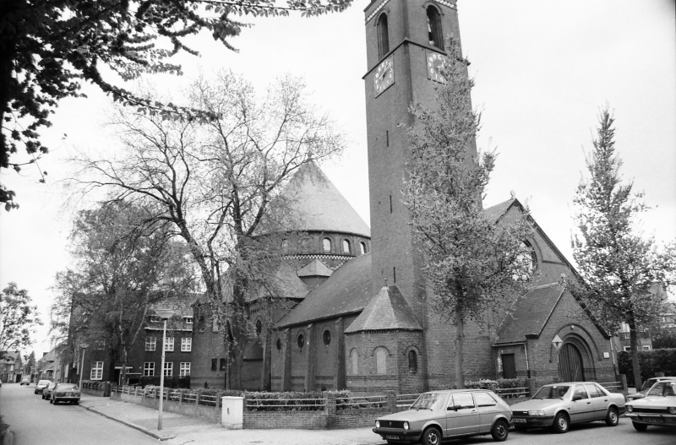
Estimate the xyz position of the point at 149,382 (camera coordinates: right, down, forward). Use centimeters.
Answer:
(-1736, 1476, 4512)

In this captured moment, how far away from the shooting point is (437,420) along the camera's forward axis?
1266 cm

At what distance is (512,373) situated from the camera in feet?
74.5

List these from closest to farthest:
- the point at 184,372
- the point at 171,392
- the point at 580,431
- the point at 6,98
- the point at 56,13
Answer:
the point at 6,98, the point at 56,13, the point at 580,431, the point at 171,392, the point at 184,372

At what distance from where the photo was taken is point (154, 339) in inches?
2114

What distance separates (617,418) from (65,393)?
31.7m

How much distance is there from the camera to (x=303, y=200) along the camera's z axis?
41906mm

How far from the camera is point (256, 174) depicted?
920 inches

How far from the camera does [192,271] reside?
22219 mm

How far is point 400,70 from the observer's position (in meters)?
25.8

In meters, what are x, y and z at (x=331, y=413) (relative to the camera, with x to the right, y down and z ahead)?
(-0.21, 6.33, 16.27)

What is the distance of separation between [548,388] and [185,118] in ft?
46.2

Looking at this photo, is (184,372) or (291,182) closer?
(291,182)

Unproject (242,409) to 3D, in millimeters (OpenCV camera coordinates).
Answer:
(-3251, 6331, 16641)

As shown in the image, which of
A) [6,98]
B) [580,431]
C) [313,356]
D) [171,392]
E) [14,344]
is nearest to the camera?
[6,98]

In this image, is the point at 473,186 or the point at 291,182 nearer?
the point at 473,186

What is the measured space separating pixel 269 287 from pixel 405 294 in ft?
21.6

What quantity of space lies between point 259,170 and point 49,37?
16.7m

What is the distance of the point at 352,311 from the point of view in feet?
85.9

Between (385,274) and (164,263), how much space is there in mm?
11283

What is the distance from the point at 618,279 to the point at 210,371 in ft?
104

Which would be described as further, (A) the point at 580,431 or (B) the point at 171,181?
(B) the point at 171,181

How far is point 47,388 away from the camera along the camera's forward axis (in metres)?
40.3
